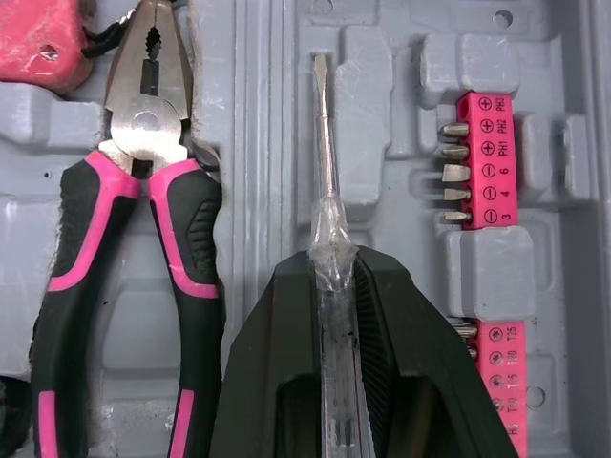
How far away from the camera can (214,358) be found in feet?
0.39

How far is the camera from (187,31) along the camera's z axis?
13.3cm

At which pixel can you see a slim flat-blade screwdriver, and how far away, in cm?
[325,143], 12.3 cm

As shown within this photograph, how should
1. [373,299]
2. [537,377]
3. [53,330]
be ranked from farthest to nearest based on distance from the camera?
[537,377], [53,330], [373,299]

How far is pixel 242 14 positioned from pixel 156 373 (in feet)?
0.41

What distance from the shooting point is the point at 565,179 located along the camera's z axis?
0.13m

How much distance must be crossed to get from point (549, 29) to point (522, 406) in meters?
0.14

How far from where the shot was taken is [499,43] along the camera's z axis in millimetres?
128

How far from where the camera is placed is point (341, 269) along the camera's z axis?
0.09m

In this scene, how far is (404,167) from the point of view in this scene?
0.462ft

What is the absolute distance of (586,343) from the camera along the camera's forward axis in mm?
131

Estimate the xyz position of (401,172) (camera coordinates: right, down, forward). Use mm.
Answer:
(37, -21, 141)

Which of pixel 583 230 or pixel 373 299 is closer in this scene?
pixel 373 299

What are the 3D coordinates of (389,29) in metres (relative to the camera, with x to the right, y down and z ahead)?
(0.034, -0.078, 0.144)

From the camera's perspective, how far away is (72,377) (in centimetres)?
11.5

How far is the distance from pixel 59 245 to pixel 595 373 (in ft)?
0.60

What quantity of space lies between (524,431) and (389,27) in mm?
153

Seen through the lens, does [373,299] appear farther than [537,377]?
No
